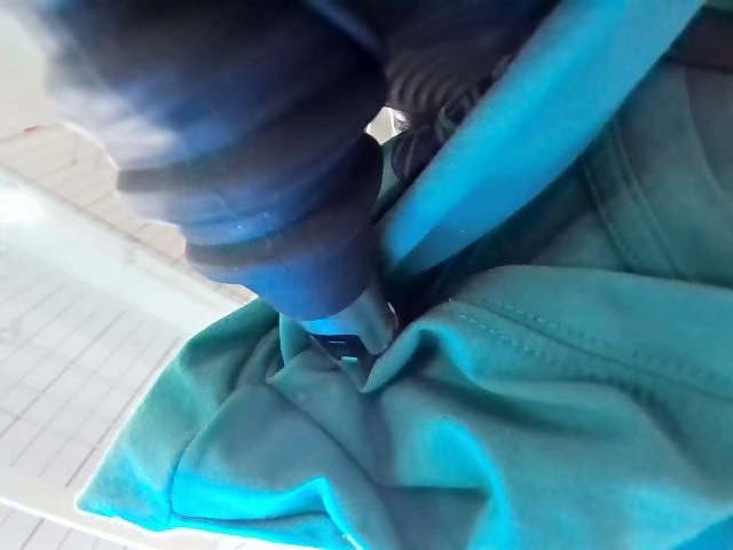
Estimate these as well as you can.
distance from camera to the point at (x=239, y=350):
102mm.
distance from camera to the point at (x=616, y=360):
68mm.
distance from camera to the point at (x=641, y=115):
73mm.
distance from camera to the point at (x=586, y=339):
69mm.
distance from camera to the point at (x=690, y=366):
62mm.
